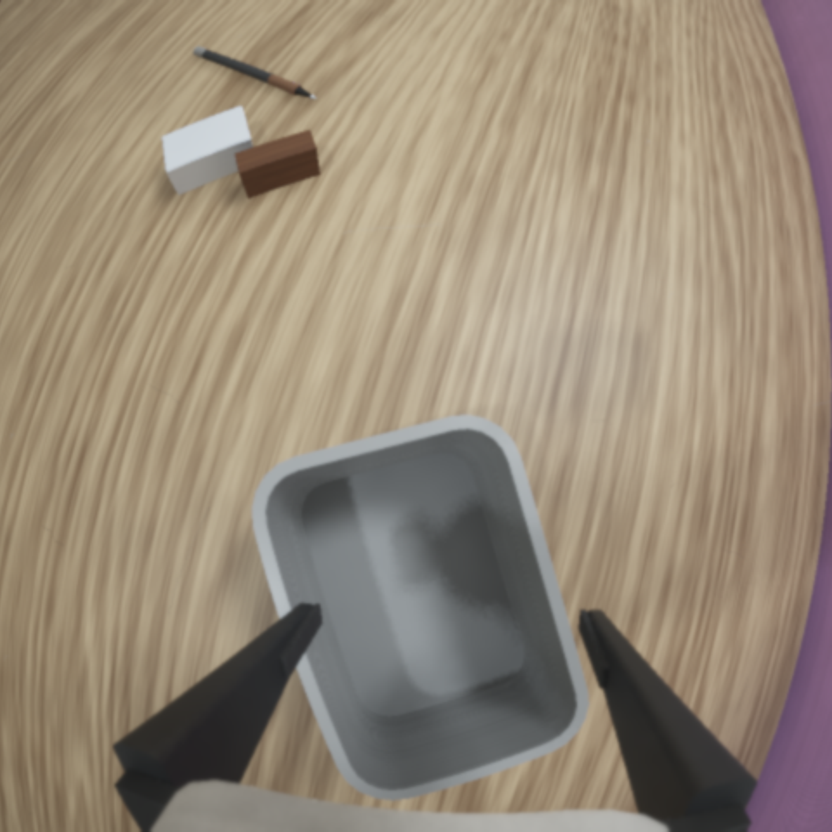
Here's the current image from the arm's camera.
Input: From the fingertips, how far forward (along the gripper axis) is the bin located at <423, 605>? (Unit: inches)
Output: 3.5
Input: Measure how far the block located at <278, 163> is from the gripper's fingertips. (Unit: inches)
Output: 10.5
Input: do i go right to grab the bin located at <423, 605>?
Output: No.
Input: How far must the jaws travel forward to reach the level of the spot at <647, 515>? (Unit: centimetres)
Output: 13.0
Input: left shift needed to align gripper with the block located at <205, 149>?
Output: Yes.
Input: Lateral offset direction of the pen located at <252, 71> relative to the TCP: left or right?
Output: left
